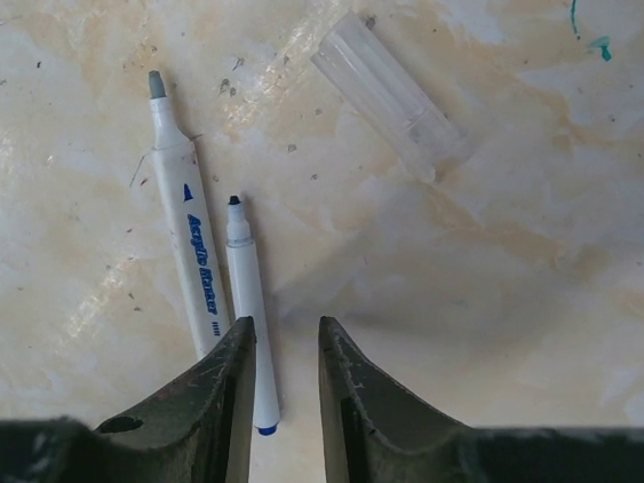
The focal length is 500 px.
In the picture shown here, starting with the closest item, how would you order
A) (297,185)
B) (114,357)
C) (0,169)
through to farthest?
(297,185) < (0,169) < (114,357)

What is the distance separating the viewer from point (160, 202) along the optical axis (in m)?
0.154

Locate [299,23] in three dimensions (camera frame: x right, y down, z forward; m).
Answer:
(-0.006, -0.055, 0.126)

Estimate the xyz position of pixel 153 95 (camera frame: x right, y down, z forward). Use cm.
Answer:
(-4.6, -4.0, 13.4)

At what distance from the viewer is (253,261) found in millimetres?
152

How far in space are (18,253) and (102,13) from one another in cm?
9.2

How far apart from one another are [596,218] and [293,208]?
0.263 feet

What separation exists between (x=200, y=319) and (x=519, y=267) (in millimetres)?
97

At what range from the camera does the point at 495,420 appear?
0.158 meters

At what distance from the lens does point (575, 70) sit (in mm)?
118

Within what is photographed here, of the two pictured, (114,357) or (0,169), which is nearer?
(0,169)

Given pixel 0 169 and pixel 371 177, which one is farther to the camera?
pixel 0 169

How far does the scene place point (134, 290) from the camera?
0.169 meters

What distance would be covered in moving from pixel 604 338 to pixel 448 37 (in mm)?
92

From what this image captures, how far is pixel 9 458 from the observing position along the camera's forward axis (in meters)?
0.032

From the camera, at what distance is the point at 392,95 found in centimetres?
12.7

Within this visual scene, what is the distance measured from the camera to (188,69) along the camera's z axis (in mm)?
136
